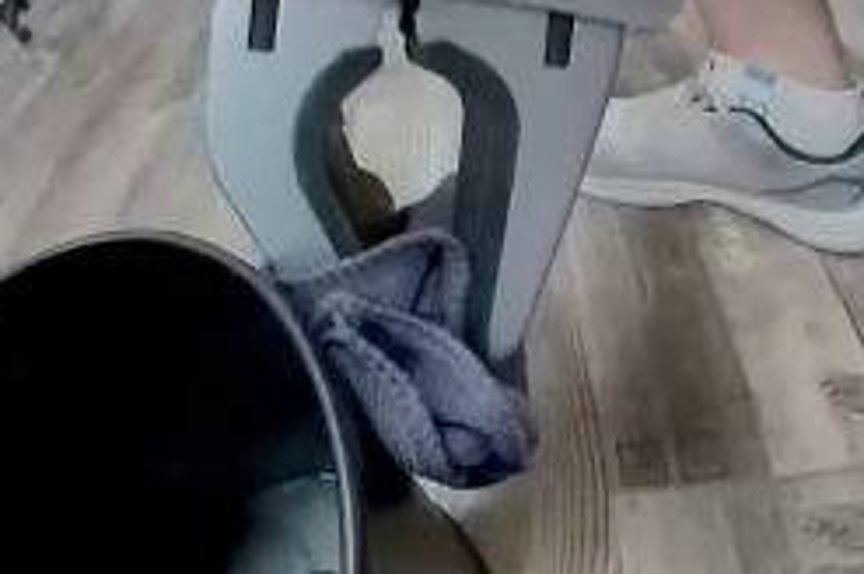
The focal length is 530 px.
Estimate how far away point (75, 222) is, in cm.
70.4
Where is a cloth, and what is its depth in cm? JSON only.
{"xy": [418, 383], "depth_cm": 13.2}
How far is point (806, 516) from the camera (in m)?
0.256
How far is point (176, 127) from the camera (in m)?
0.757
